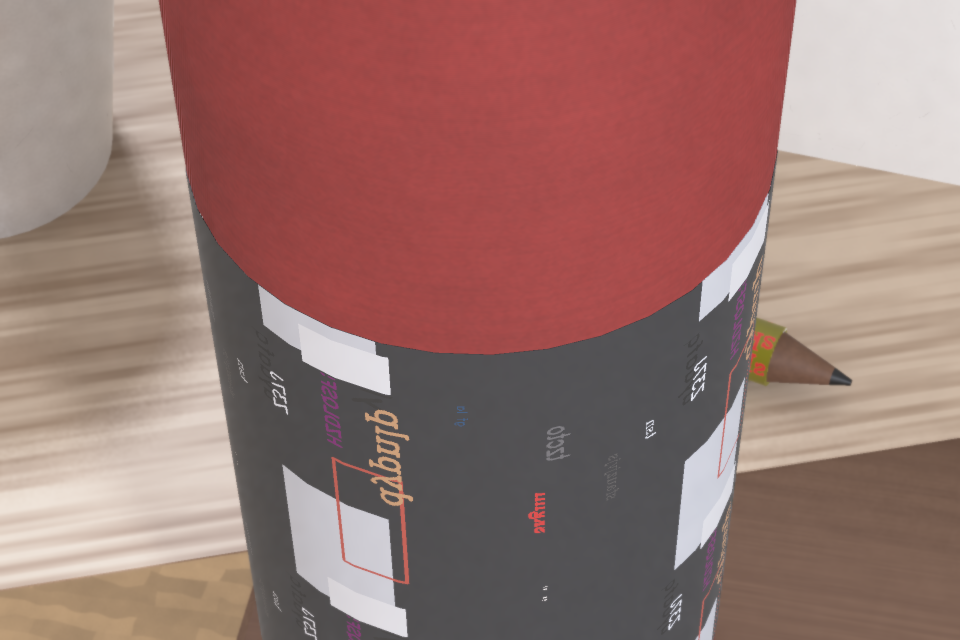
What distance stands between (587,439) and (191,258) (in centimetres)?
20.9

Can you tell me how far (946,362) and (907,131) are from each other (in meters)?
0.055

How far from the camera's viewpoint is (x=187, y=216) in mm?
480

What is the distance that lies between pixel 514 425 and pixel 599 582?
42mm

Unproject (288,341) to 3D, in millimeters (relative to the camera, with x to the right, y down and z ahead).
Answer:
(-23, 3, 273)

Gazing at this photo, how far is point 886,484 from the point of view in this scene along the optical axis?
1.421ft

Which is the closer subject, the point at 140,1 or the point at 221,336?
the point at 221,336

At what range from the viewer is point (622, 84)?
23.5 cm

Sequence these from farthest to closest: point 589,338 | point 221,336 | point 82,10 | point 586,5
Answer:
point 82,10 → point 221,336 → point 589,338 → point 586,5

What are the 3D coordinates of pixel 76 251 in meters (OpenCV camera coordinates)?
(-0.086, -0.015, 0.474)

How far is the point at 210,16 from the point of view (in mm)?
242

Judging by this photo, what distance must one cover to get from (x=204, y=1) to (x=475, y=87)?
0.033m

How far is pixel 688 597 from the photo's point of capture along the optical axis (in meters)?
0.328

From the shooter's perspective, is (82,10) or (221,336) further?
(82,10)

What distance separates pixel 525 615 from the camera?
1.005 ft

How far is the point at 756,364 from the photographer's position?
44.1 centimetres

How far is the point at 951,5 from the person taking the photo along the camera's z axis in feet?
1.466

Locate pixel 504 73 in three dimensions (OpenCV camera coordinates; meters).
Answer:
(0.003, -0.026, 0.231)

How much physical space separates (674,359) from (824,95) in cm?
21.1

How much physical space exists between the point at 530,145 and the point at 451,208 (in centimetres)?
1.3

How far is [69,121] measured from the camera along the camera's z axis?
46.0 centimetres

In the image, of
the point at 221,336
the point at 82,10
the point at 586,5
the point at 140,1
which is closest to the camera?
the point at 586,5

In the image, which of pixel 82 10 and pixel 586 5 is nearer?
pixel 586 5
